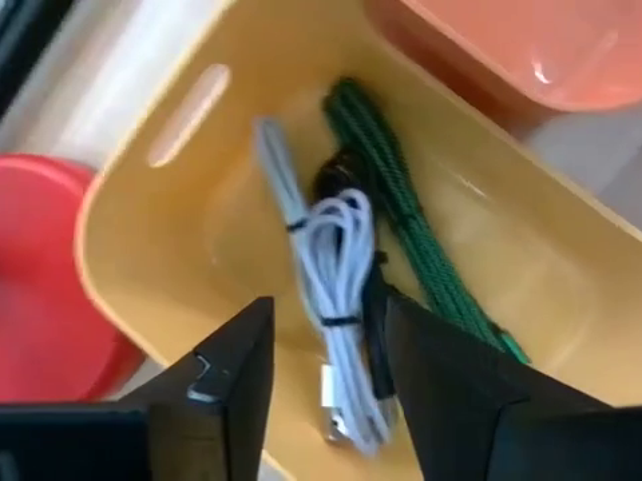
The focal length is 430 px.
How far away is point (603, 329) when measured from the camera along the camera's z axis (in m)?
0.191

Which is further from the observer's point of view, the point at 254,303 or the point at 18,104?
the point at 18,104

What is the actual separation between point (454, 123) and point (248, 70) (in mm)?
83

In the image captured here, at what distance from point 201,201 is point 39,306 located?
98 millimetres

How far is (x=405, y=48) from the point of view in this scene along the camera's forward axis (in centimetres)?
15.7

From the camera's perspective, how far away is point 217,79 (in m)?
0.165

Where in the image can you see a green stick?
[405, 229]

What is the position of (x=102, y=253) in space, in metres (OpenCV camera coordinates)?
(-0.080, 0.005, 0.155)

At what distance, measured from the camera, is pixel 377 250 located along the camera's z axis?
195 millimetres

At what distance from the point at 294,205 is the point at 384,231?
1.71 inches

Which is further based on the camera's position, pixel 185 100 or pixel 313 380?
pixel 313 380

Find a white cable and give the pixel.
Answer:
(329, 267)

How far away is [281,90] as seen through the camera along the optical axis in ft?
0.629

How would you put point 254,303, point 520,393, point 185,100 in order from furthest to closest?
point 185,100 > point 254,303 > point 520,393

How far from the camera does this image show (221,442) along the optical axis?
5.3cm

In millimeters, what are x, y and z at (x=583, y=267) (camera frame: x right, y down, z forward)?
(114, 12, 193)

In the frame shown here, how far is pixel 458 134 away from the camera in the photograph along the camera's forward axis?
0.583ft

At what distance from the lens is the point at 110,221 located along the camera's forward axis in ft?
0.512

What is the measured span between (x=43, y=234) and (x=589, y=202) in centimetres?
23.6
